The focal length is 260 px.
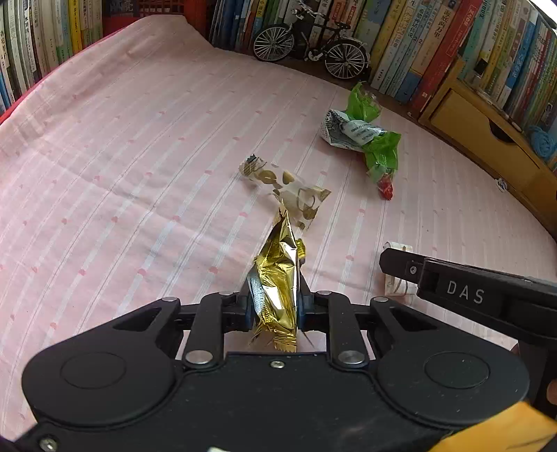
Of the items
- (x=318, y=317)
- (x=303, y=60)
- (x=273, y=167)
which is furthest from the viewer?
(x=303, y=60)

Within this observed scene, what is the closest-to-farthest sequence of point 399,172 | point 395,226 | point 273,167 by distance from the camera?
point 273,167, point 395,226, point 399,172

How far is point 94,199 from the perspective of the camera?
0.584ft

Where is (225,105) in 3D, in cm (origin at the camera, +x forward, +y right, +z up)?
(26.2, -5.6, 12.4)

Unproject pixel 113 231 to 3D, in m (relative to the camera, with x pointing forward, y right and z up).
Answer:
(0.170, -0.124, -0.009)

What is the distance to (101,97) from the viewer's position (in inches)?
9.35

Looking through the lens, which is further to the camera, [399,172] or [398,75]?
[398,75]

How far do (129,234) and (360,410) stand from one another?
0.605 feet

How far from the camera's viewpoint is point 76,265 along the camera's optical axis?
5.91 inches

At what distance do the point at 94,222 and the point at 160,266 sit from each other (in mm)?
71

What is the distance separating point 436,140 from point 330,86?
0.588ft

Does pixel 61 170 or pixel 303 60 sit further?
pixel 303 60

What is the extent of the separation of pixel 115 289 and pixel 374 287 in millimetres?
192

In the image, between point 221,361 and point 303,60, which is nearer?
point 221,361

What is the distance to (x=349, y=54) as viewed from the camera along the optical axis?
324 mm

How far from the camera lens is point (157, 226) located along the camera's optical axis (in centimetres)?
18.0

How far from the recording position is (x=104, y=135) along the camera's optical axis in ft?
0.692

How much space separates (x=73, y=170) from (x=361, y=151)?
0.279 meters

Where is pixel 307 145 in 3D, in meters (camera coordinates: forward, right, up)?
(0.253, 0.031, 0.074)

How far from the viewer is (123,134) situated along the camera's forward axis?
21.6 centimetres

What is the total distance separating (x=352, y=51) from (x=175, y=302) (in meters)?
0.394

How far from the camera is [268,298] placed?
115 millimetres

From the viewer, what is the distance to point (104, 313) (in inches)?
5.55
